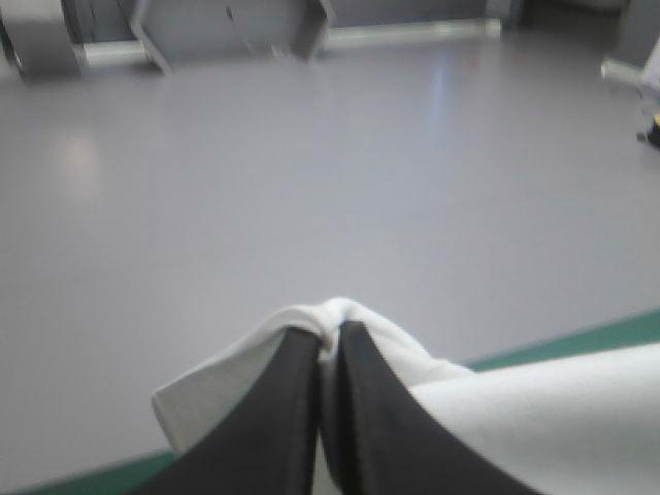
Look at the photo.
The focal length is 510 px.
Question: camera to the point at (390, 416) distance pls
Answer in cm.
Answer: 7.7

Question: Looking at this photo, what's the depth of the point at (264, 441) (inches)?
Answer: 2.8

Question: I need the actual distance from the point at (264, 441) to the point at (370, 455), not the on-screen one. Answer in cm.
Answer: 1.5

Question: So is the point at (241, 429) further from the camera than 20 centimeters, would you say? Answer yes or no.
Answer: no

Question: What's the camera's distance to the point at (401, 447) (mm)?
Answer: 69

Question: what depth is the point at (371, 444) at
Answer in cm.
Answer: 6.9

